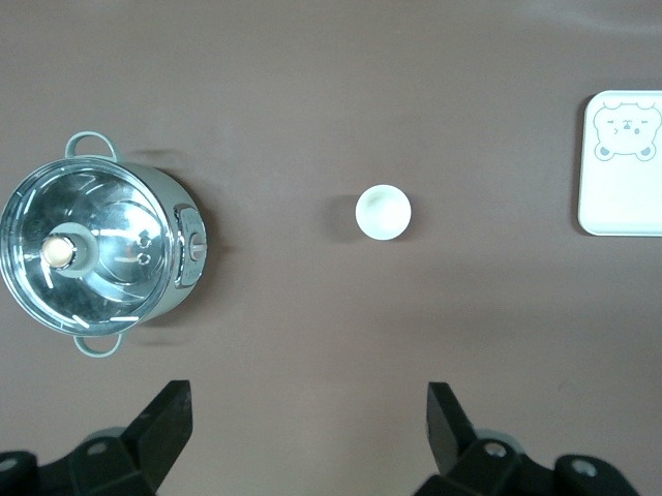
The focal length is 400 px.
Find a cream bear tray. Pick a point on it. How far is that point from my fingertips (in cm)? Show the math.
Where the fingertips would meet: pixel (309, 403), depth ≈ 16.4 cm
Cream bear tray: pixel (622, 154), depth ≈ 61.8 cm
Forward = object depth - fingertip depth = 61.8 - 16.4 = 45.4 cm
Right of the fingertips ≈ 45.8 cm
Down from the fingertips ≈ -21.5 cm
Straight-line distance = sqrt(forward^2 + right^2 + down^2) = sqrt(45.4^2 + 45.8^2 + (-21.5)^2) = 68.0 cm
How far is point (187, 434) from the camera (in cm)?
15.0
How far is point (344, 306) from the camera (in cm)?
66.1
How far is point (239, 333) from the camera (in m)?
0.673
